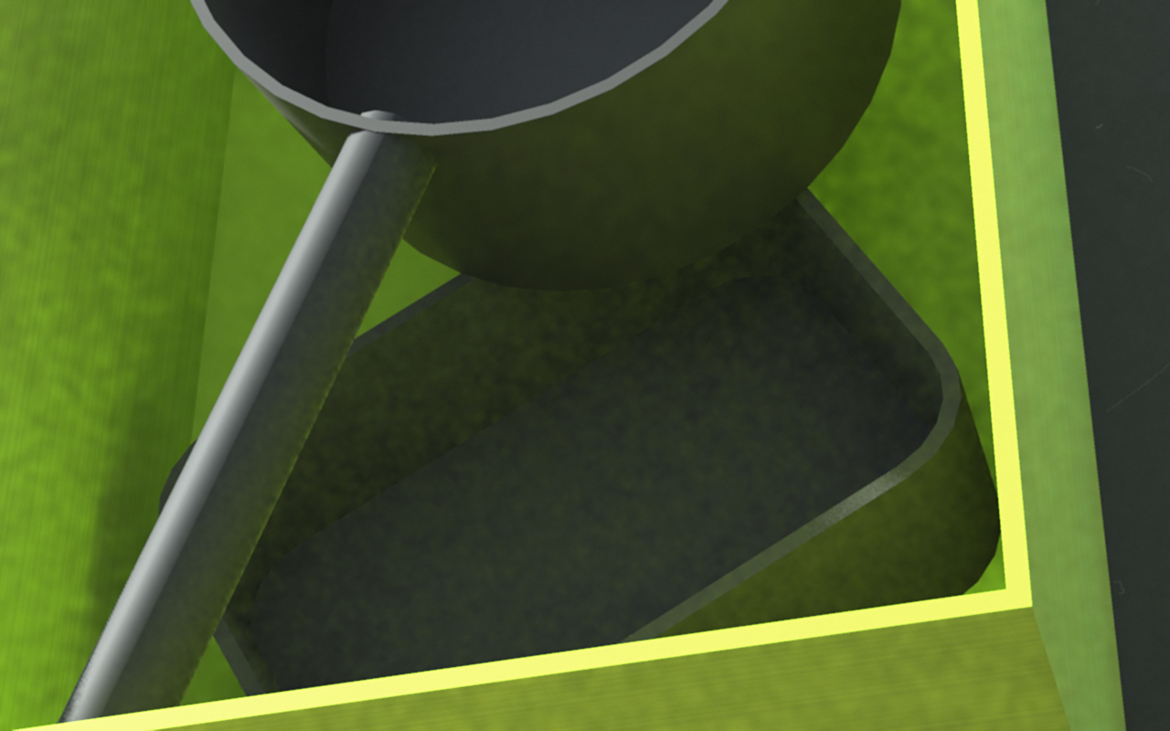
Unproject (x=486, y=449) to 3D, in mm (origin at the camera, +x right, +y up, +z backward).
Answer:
(-27, -23, -814)

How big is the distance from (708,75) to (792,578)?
4.79 inches

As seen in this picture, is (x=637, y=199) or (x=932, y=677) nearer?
(x=932, y=677)

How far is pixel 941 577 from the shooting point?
0.736 metres

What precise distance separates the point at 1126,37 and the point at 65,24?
11.79 inches

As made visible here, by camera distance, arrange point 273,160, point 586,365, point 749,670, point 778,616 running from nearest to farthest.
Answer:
point 749,670 → point 778,616 → point 586,365 → point 273,160

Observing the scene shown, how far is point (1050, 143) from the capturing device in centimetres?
78.8

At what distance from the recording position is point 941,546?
72.8 cm

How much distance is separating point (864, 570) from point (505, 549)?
0.380 feet

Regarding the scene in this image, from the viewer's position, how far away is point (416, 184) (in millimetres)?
693

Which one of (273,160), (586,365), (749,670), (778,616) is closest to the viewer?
(749,670)

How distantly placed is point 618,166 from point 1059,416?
122mm

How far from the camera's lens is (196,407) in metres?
0.858

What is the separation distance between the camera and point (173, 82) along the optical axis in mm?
884

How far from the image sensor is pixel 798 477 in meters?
0.779

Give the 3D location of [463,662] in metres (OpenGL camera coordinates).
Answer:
(-0.032, -0.078, -0.774)

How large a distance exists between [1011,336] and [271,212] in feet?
1.179

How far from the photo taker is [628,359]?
0.819 meters

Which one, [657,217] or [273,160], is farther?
[273,160]

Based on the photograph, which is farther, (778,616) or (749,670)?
(778,616)

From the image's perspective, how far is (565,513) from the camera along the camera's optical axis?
79.4cm

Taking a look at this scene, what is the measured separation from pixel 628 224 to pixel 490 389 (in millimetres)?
94

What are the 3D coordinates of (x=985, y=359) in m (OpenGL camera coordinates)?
(0.107, 0.002, -0.788)
